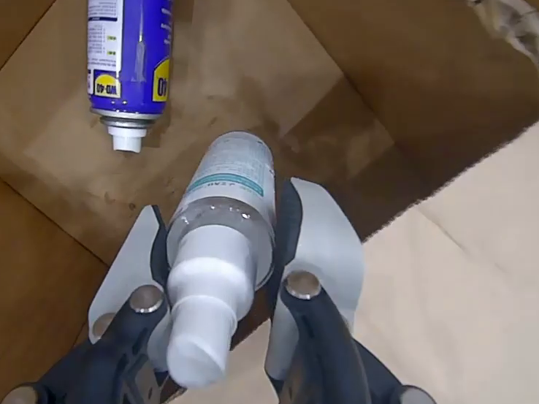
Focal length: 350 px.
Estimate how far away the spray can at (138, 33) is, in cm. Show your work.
True size ≈ 4.6 cm
Edge pixels: (88, 33), (172, 34)
Apparent size = sqrt((172 - 88)^2 + (34 - 33)^2) = 84 px
Depth = focal length * true size / apparent size = 350 * 4.6 / 84 = 19.2 cm
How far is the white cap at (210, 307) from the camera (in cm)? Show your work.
True size ≈ 4.2 cm
Edge pixels: (210, 384), (211, 225)
Apparent size = sqrt((211 - 210)^2 + (384 - 225)^2) = 159 px
Depth = focal length * true size / apparent size = 350 * 4.2 / 159 = 9.2 cm
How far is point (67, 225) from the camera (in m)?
0.264
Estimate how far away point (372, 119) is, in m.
0.255
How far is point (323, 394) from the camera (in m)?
0.068
